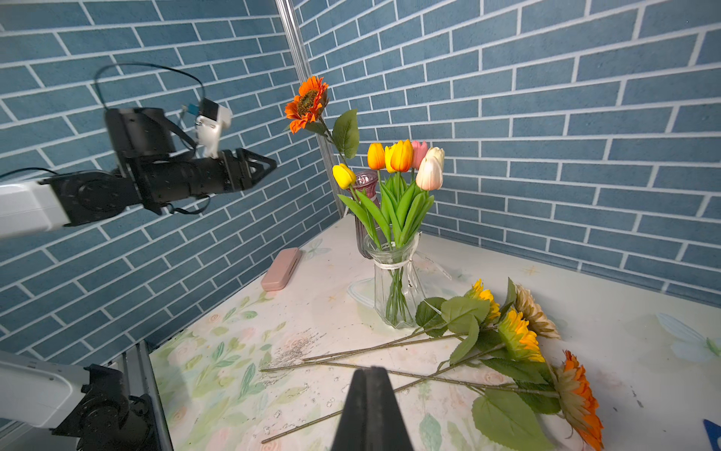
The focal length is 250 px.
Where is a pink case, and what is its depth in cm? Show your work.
Pixel: (274, 282)
Edges: (268, 291), (295, 247)
Size in the image = sqrt((295 - 268)^2 + (291 - 247)^2) = 52 px
Physical size: about 15.3 cm
Distance from the camera = focal length * physical size / size in the image = 250 * 15.3 / 52 = 73.6 cm
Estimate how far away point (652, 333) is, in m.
0.411
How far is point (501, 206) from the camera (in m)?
0.608
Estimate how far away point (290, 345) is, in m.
0.552
